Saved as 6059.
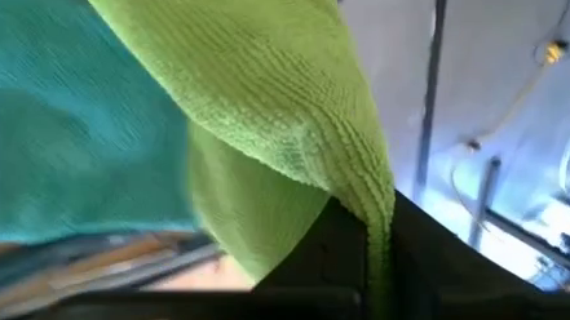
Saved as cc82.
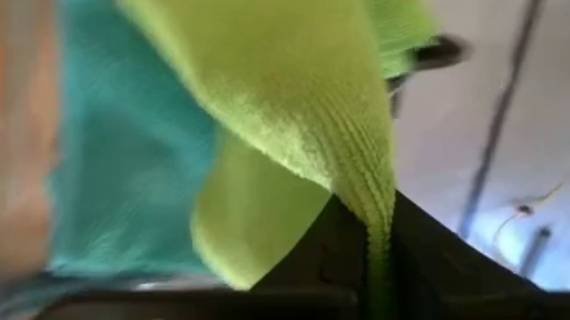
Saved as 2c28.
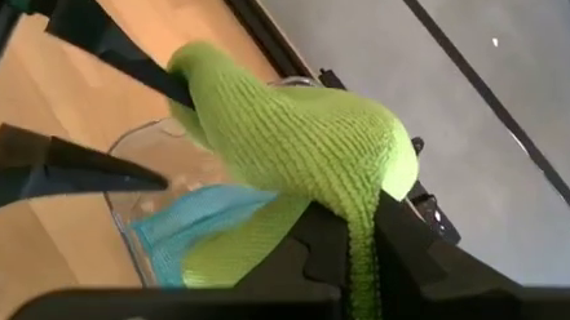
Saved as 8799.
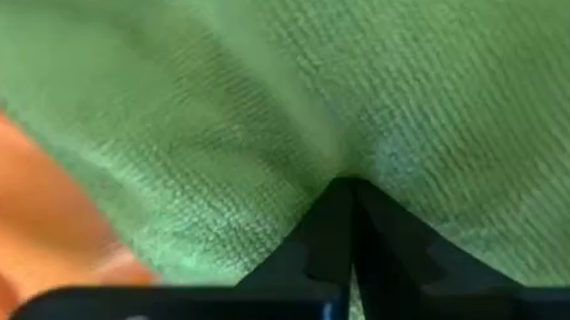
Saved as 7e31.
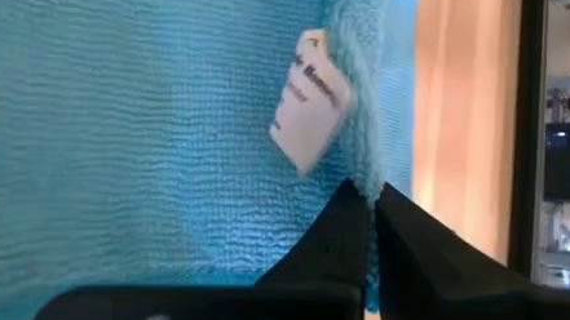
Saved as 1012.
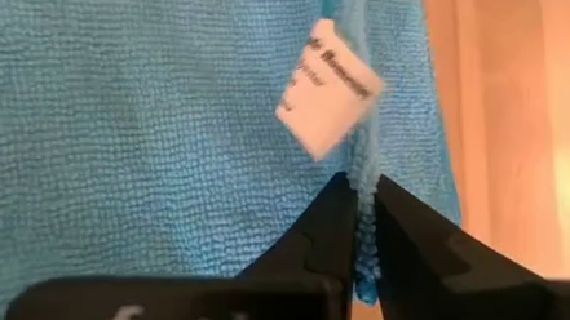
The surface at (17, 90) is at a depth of 4.1 inches.
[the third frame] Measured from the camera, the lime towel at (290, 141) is 3.9 inches away.
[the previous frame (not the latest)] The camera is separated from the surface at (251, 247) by 6.0 inches.
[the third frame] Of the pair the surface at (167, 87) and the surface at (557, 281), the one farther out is the surface at (557, 281).
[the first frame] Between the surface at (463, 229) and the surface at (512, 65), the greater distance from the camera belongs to the surface at (463, 229).
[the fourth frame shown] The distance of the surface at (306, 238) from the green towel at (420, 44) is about 2.0 inches.
